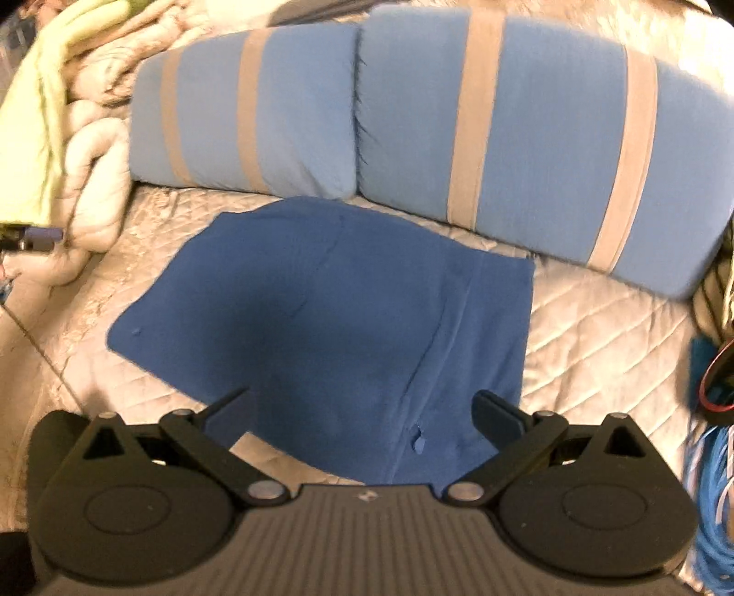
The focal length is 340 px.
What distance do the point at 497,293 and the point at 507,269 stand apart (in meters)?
0.043

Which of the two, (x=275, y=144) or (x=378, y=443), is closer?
(x=378, y=443)

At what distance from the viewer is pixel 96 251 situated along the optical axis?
65.3 centimetres

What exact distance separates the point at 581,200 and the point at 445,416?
0.336 meters

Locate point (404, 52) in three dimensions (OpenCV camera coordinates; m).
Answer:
(0.057, -0.362, 0.380)

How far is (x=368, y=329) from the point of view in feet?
1.389

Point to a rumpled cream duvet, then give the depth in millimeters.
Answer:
(92, 160), 561 millimeters

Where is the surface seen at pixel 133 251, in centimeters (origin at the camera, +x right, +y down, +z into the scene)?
(-50.9, -12.6, 62.1)

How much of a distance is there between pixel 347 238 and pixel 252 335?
0.614ft

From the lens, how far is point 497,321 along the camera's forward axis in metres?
0.375

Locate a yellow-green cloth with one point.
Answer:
(41, 114)

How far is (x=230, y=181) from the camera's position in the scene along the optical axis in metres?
0.633

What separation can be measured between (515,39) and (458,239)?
0.329 metres

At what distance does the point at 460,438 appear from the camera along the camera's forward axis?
0.336 meters

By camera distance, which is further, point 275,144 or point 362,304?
point 275,144

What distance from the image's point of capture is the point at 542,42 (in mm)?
292

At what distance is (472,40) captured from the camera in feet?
1.090

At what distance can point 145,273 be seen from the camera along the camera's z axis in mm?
576

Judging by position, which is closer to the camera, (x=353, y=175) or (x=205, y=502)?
(x=205, y=502)
